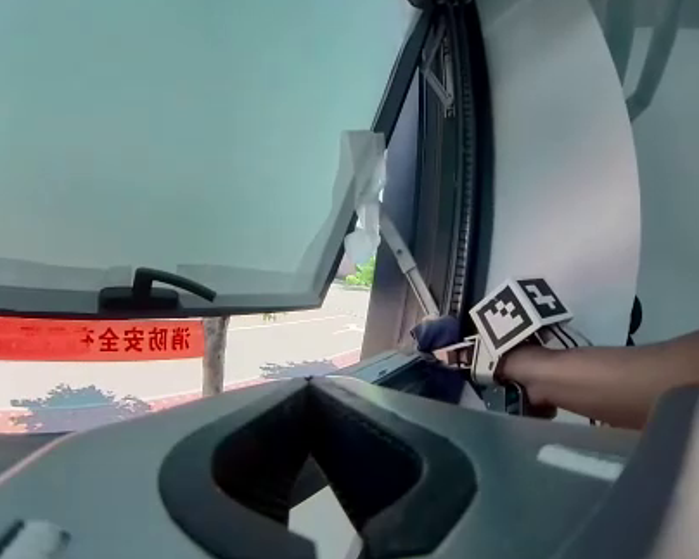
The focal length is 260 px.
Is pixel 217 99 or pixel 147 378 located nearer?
pixel 217 99

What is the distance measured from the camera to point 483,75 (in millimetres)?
425

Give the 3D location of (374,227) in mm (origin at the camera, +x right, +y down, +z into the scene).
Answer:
(51, -103, 515)

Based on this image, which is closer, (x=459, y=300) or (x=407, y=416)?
(x=407, y=416)

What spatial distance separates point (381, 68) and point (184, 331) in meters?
3.865

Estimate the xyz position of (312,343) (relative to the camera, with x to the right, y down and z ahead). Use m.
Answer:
(-0.588, 1.048, 4.177)

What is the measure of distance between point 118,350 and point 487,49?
4.283m

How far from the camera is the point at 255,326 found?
364.6 cm

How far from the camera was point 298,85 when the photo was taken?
1.183 feet

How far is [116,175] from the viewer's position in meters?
0.240

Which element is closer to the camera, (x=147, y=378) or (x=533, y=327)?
(x=533, y=327)

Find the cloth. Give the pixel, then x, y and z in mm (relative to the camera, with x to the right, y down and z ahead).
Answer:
[440,331], at (138, 80, 394)

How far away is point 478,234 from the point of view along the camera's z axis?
0.453 m

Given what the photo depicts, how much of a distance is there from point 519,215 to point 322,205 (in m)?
0.372

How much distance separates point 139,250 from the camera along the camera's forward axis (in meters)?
0.306

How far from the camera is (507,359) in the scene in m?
0.269

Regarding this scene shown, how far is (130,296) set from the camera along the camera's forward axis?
30.3 cm

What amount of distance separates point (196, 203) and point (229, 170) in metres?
0.073
